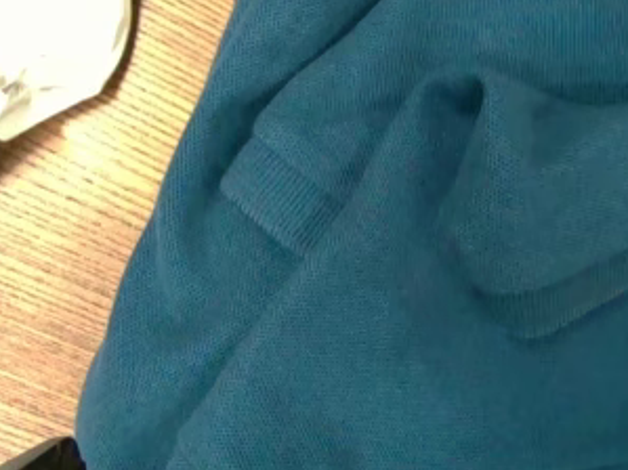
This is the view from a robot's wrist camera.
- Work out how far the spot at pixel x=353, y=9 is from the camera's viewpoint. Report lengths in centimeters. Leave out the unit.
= 19.1
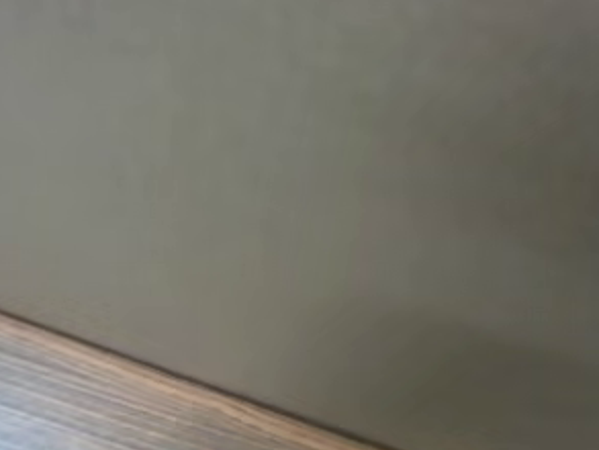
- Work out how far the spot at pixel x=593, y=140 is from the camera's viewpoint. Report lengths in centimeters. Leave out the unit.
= 13.4
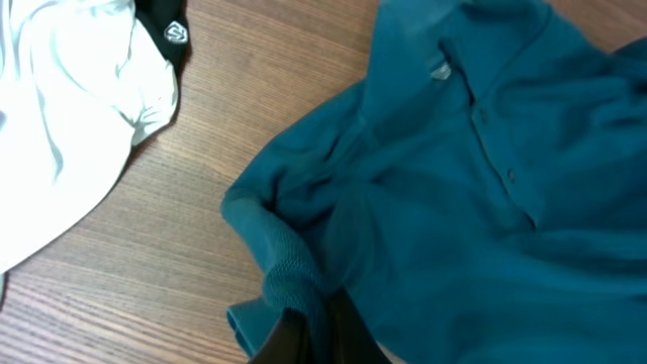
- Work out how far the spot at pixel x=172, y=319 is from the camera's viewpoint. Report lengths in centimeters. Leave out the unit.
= 25.2
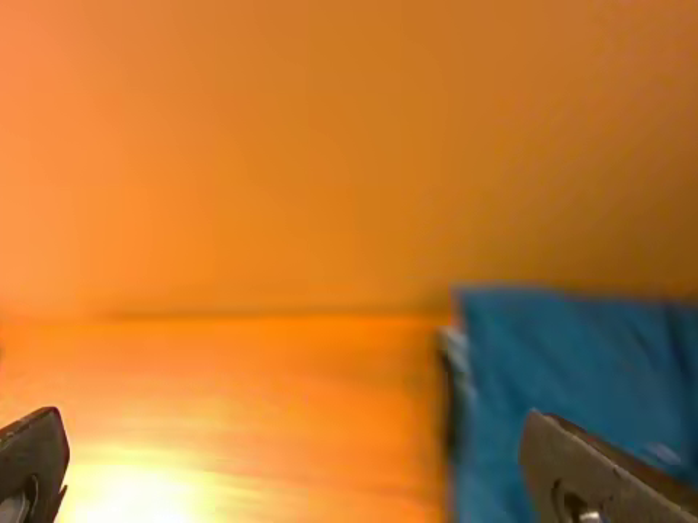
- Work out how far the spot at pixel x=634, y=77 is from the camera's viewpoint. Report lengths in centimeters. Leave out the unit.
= 36.8
